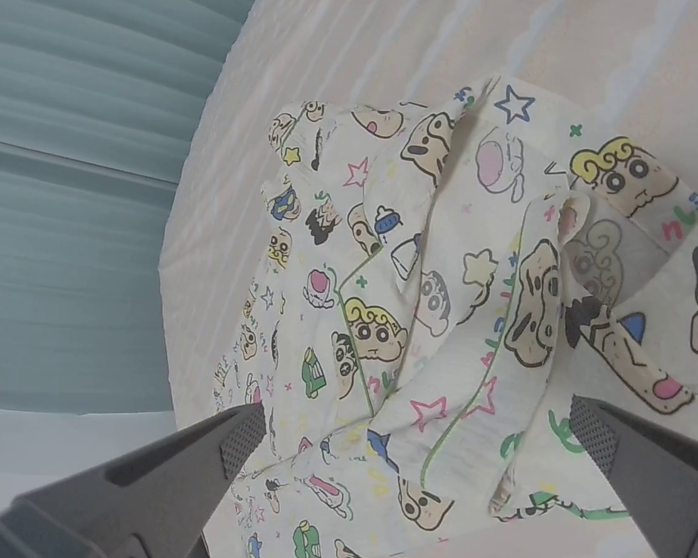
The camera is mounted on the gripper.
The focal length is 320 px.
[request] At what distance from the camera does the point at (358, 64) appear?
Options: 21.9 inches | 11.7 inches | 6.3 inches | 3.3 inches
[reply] 11.7 inches
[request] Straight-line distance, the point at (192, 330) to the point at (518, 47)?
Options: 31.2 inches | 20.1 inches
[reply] 31.2 inches
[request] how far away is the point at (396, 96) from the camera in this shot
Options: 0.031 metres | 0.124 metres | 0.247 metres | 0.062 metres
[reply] 0.247 metres
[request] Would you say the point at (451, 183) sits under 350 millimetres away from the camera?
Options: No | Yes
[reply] Yes
